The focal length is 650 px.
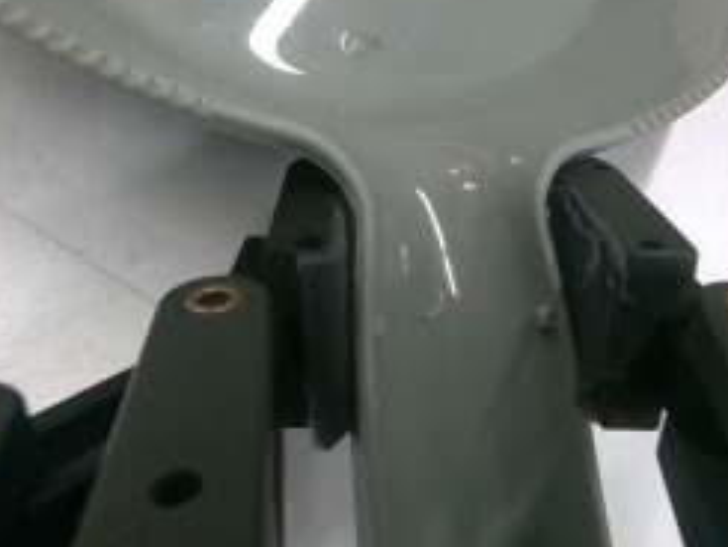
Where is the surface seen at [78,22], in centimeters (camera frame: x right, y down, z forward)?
(-3.7, -3.3, 8.5)

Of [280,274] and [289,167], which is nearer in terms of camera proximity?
[280,274]

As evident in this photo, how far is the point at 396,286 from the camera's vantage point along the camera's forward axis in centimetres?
8.8

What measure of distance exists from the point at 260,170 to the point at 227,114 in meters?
0.03

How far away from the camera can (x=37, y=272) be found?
103 millimetres

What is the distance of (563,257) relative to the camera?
0.09m

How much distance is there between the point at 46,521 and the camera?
0.06 metres

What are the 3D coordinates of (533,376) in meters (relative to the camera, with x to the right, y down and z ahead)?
(0.022, 0.013, 0.083)

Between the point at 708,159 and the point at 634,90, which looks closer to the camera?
the point at 634,90

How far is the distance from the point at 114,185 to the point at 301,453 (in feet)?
0.18

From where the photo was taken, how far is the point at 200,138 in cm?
11.4

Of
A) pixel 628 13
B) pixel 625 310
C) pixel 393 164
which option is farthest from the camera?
pixel 628 13

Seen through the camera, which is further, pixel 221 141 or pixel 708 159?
pixel 708 159

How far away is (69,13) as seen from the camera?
87 mm

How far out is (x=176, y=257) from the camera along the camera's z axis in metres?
0.11

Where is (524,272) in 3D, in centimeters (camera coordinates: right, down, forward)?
(2.3, 0.0, 8.9)

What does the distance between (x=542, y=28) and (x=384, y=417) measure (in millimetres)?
89

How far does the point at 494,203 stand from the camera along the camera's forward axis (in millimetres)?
93

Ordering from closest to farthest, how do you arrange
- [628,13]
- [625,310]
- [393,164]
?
[625,310] < [393,164] < [628,13]

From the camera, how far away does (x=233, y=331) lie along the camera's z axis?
71 millimetres

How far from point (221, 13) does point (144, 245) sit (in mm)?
41

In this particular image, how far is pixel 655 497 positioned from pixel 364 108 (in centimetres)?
9.4

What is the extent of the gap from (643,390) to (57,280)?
88 mm
